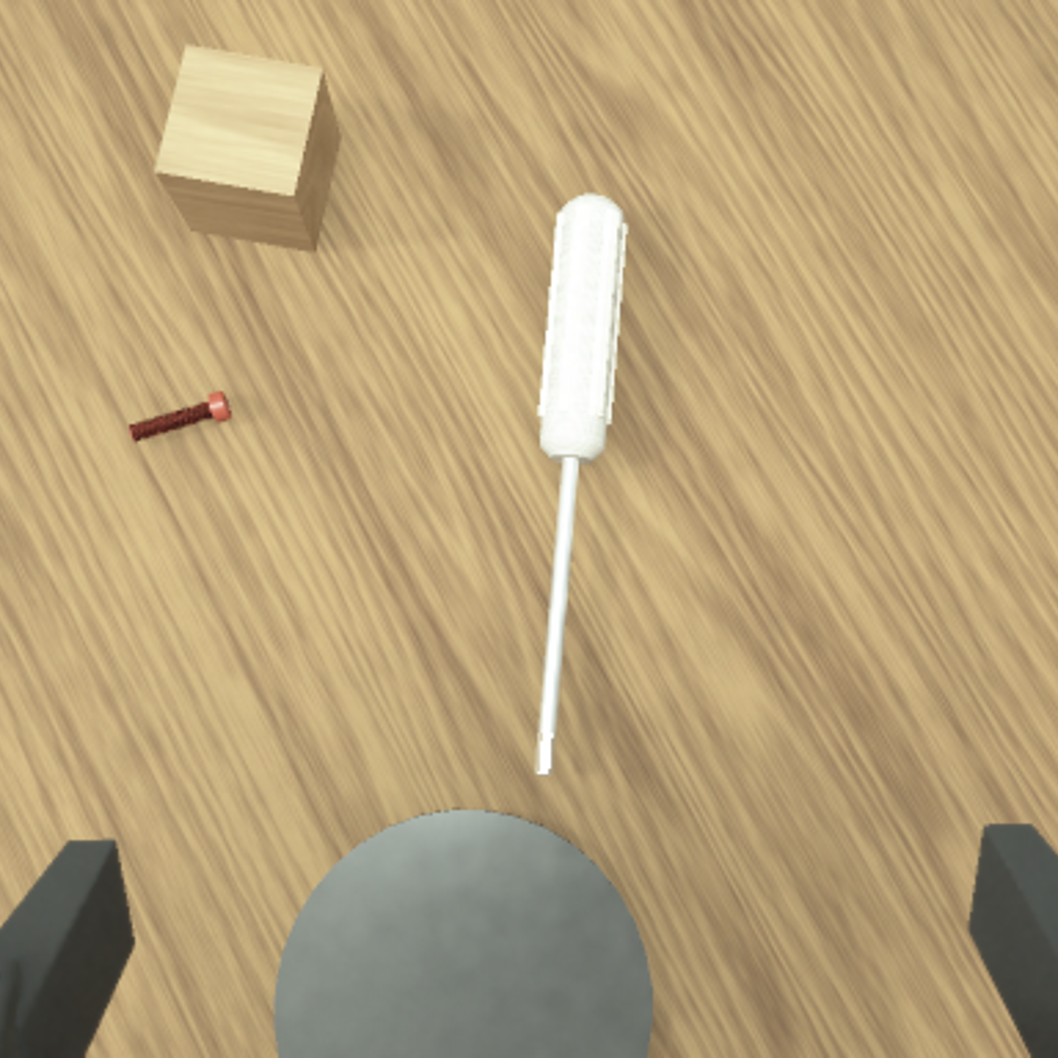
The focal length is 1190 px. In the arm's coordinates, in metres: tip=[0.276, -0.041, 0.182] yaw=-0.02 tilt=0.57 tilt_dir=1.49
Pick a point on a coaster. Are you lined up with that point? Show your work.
Coaster: at (464, 949)
Going straight down, the gripper lands at: (525, 812)
Gap right in the picture ≈ -0.015 m
Gap up in the picture ≈ -0.031 m
Picture right, in the arm's axes = (cos(yaw), sin(yaw)) = (cos(-0.02), sin(-0.02)) = (1.000, -0.020)
Picture up, in the arm's axes = (-sin(yaw), cos(yaw)) = (0.020, 1.000)
Move = gap right × picture right + gap up × picture up = -0.015 × (1.000, -0.020) + (-0.031) × (0.020, 1.000) = (-0.016, -0.031) m
New position = tip + move = (0.276, -0.041) + (-0.016, -0.031) = (0.260, -0.072) m
Length of the move = √((-0.016)² + (-0.031)²) = 0.035 m
Lined up (within 0.02 m)? 0.035 ≥ 0.02, so no
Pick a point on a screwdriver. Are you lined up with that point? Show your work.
Screwdriver: at (577, 398)
Going straight down, the gripper lands at: (525, 812)
Gap right in the picture ≈ 0.013 m
Gap up in the picture ≈ 0.101 m
Picture right, in the arm's axes = (cos(yaw), sin(yaw)) = (cos(-0.02), sin(-0.02)) = (1.000, -0.020)
Picture up, in the arm's axes = (-sin(yaw), cos(yaw)) = (0.020, 1.000)
Move = gap right × picture right + gap up × picture up = 0.013 × (1.000, -0.020) + 0.101 × (0.020, 1.000) = (0.015, 0.101) m
New position = tip + move = (0.276, -0.041) + (0.015, 0.101) = (0.291, 0.060) m
Length of the move = √(0.015² + 0.101²) = 0.102 m
Lined up (within 0.02 m)? 0.102 ≥ 0.02, so no
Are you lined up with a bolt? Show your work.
Bolt: at (183, 417)
Going straight down, the gripper lands at: (525, 812)
Gap right in the picture ≈ -0.087 m
Gap up in the picture ≈ 0.100 m
Picture right, in the arm's axes = (cos(yaw), sin(yaw)) = (cos(-0.02), sin(-0.02)) = (1.000, -0.020)
Picture up, in the arm's axes = (-sin(yaw), cos(yaw)) = (0.020, 1.000)
Move = gap right × picture right + gap up × picture up = -0.087 × (1.000, -0.020) + 0.100 × (0.020, 1.000) = (-0.085, 0.102) m
New position = tip + move = (0.276, -0.041) + (-0.085, 0.102) = (0.191, 0.061) m
Length of the move = √((-0.085)² + 0.102²) = 0.133 m
Lined up (within 0.02 m)? 0.133 ≥ 0.02, so no
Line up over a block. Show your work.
Block: at (249, 147)
Going straight down, the gripper lands at: (525, 812)
Gap right in the picture ≈ -0.065 m
Gap up in the picture ≈ 0.160 m
Picture right, in the arm's axes = (cos(yaw), sin(yaw)) = (cos(-0.02), sin(-0.02)) = (1.000, -0.020)
Picture up, in the arm's axes = (-sin(yaw), cos(yaw)) = (0.020, 1.000)
Move = gap right × picture right + gap up × picture up = -0.065 × (1.000, -0.020) + 0.160 × (0.020, 1.000) = (-0.062, 0.161) m
New position = tip + move = (0.276, -0.041) + (-0.062, 0.161) = (0.214, 0.120) m
Length of the move = √((-0.062)² + 0.161²) = 0.173 m
Already lined up (within 0.02 m)? 0.173 ≥ 0.02, so no
